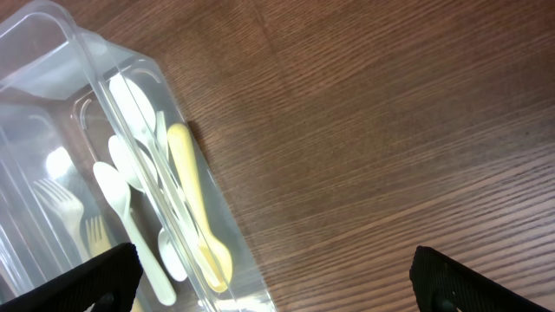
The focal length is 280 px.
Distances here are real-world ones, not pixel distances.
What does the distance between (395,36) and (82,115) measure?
0.30 metres

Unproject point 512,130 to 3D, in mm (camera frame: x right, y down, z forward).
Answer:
(179, -19, 210)

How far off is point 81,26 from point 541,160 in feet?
1.35

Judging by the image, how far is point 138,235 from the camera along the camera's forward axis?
27.4 centimetres

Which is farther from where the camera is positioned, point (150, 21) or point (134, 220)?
point (134, 220)

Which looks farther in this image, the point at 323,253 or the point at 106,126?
the point at 106,126

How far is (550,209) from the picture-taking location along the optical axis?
0.696 feet

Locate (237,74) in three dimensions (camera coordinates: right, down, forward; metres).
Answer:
(-0.033, -0.070, 0.245)

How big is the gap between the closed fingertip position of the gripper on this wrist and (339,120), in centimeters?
16.2

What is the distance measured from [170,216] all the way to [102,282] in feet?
0.61

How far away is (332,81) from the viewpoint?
0.23 metres

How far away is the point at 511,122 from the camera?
209 mm

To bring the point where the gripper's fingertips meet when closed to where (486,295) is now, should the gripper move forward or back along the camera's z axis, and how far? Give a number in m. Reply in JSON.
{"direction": "back", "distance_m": 0.032}

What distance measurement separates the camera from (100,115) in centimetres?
27.5

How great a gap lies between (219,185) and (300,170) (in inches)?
3.04

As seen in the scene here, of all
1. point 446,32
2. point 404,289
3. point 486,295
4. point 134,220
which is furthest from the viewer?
point 134,220

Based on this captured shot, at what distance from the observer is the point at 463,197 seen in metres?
0.22

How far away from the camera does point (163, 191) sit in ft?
0.84

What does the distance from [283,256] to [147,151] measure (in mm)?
157

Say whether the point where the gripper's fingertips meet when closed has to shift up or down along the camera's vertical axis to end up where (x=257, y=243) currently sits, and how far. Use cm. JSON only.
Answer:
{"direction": "down", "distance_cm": 4.8}

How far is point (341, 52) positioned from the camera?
226 mm

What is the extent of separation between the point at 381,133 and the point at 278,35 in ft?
0.38

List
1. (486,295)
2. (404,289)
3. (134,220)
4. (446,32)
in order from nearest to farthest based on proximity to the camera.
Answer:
(486,295), (446,32), (404,289), (134,220)

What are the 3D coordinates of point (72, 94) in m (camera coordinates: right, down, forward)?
(-0.194, -0.058, 0.267)

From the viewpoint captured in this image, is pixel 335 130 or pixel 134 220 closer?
pixel 335 130

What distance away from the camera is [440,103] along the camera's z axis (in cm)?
21.7

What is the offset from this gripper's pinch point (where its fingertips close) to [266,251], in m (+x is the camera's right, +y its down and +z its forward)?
(-0.008, 0.056, 0.168)
